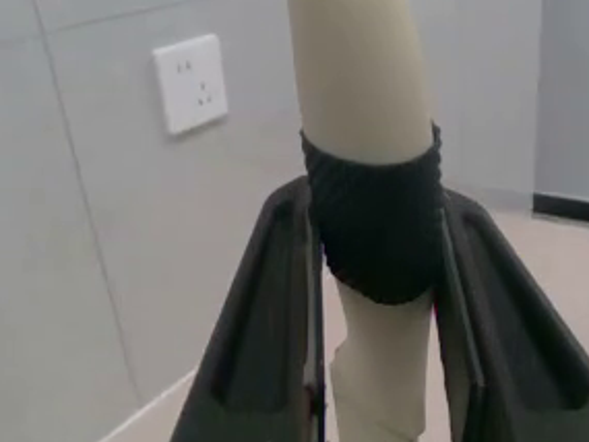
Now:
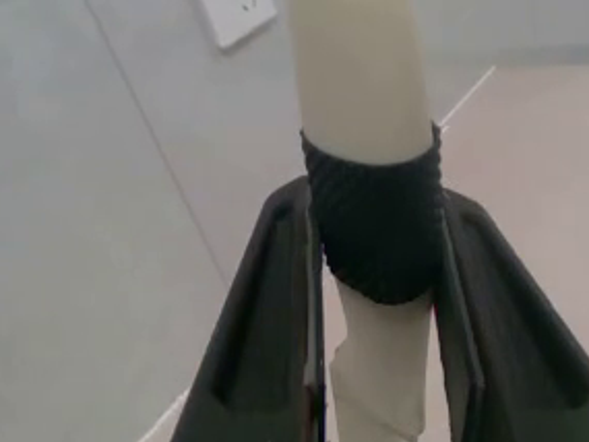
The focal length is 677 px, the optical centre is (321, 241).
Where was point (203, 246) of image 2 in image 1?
[116, 321]
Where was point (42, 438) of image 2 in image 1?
out of view
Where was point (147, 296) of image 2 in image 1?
[49, 363]
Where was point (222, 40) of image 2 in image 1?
[173, 127]
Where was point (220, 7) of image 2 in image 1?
[177, 97]
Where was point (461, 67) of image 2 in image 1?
hidden
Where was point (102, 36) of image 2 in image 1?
[58, 102]
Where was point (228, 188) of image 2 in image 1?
[152, 268]
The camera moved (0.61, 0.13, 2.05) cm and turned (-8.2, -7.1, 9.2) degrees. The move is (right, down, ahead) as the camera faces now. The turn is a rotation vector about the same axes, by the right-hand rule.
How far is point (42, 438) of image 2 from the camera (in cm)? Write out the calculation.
Same point in image 1: out of view, so can't triangulate
Depth ~ 57.3 cm
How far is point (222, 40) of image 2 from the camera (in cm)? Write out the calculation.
Same point in image 1: (173, 127)
Lens distortion: small
Corrected for the turn = (173, 127) rotated by (8.2, 7.1, -9.2) degrees = (231, 47)
Shift in x = 231 - 222 = 9 px, too small to triangulate
Depth ~ 65.9 cm
